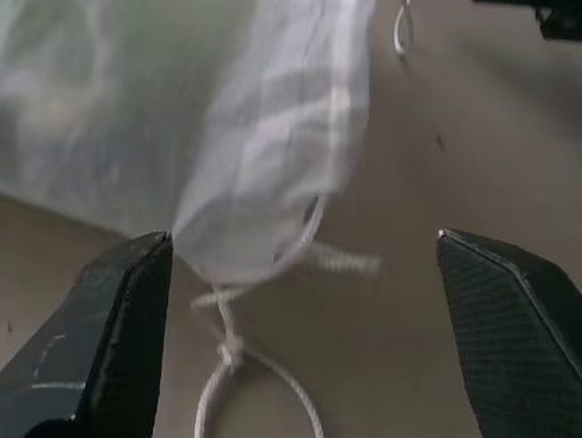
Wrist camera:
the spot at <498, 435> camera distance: 8.0 centimeters
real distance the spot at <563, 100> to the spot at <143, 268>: 34.2 centimeters
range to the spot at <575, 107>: 35.5 centimeters
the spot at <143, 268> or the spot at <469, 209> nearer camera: The spot at <143, 268>
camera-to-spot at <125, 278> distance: 7.6 centimeters
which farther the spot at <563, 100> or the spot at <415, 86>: The spot at <563, 100>
